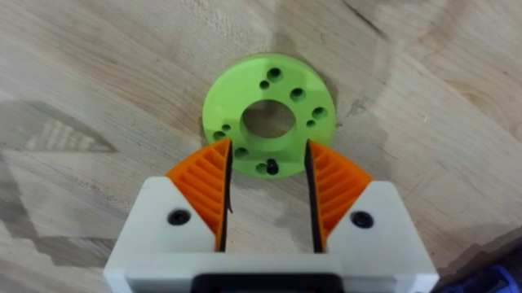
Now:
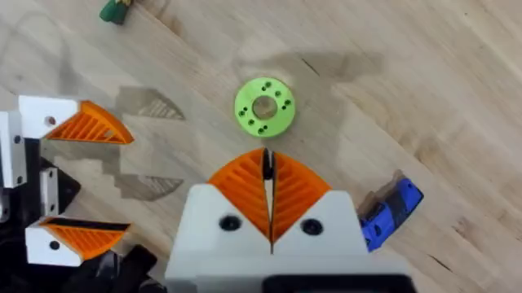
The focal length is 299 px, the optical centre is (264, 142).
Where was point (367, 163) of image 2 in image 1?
[475, 203]
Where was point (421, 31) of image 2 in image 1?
out of view
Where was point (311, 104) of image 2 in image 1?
[366, 105]
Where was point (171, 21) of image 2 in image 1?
out of view
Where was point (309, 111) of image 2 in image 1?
[362, 118]
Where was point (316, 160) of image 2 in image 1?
hidden
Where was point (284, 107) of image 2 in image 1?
[311, 123]
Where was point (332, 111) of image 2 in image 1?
[412, 115]
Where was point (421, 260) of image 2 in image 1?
out of view
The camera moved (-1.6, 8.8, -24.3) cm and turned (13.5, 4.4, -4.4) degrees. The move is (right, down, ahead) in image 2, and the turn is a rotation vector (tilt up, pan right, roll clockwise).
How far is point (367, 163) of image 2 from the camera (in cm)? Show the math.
In image 1: (475, 203)
Lens distortion: small
Without the rotation = (475, 203) rotated by (-13.5, -4.4, 4.4) degrees = (450, 293)
Shift in y = 293 - 163 = 130 px
Pixels from centre = 293 - 142 = 151 px
Depth = (focal length * move down - pixels from centre * move ahead) / shift = (299 * 8.8 - 151 * (-24.3)) / 130 = (2631.2 - (-3669.3)) / 130 = 6300.5 / 130 = 48.5 cm
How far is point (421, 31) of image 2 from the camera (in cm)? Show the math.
In image 1: out of view, so can't triangulate
Depth by eye: about 43.4 cm
